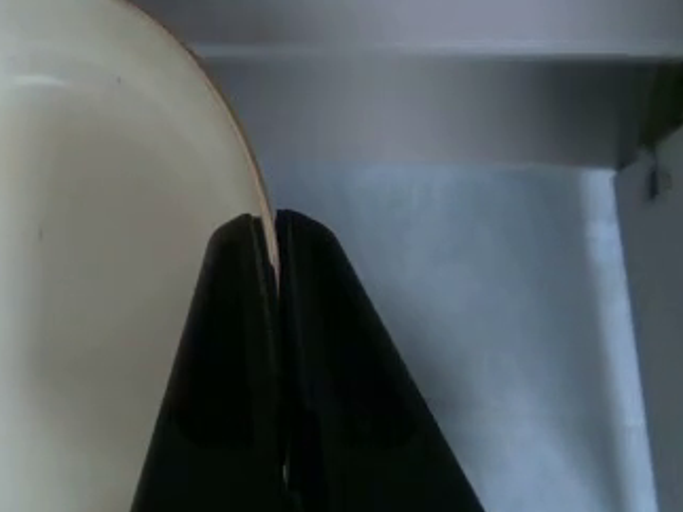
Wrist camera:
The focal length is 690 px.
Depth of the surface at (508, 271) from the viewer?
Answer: around 83.4 centimeters
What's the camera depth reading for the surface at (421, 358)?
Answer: around 83.9 centimeters
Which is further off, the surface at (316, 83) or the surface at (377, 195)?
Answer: the surface at (377, 195)
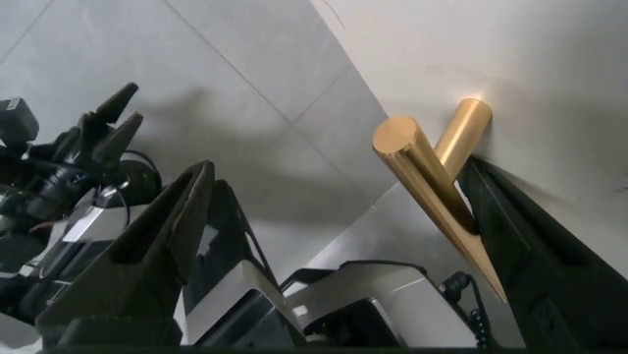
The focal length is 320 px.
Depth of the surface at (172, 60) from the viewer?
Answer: around 54.4 centimeters
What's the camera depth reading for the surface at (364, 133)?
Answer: around 78.5 centimeters
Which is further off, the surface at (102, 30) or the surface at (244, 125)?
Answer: the surface at (244, 125)
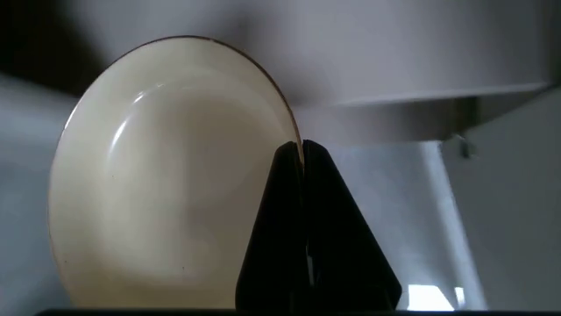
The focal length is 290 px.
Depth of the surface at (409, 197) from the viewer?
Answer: around 68.3 centimeters
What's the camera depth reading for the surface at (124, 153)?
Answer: around 18.2 centimeters
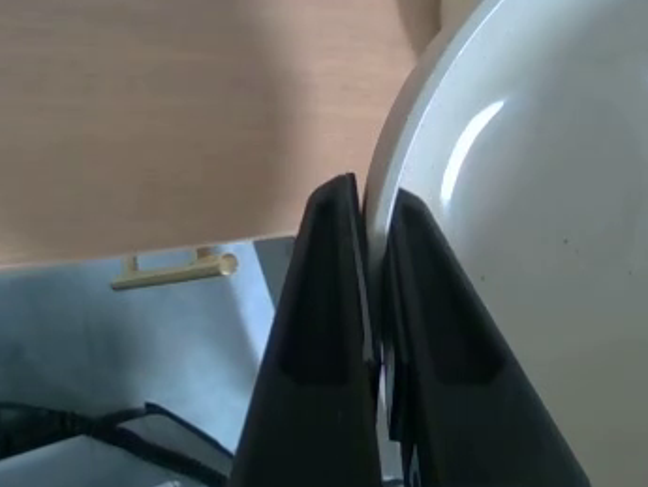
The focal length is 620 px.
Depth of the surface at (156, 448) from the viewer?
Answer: around 86.4 centimeters
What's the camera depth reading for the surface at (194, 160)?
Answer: around 19.4 centimeters
